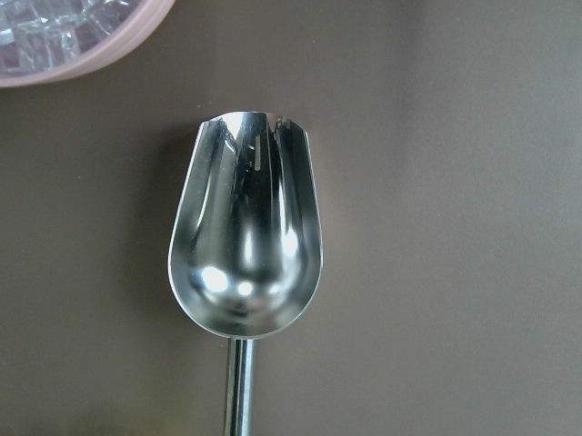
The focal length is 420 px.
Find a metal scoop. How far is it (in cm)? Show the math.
Position in the image: (245, 256)
Edges: (169, 273), (319, 273)
Span in the image = 319 - 169 = 150 px
True span ≈ 9.5 cm
Depth = focal length × true span / span in the image = 420 × 9.5 / 150 = 26.6 cm
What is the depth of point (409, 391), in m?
0.322
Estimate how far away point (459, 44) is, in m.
0.283
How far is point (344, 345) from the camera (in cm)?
31.7
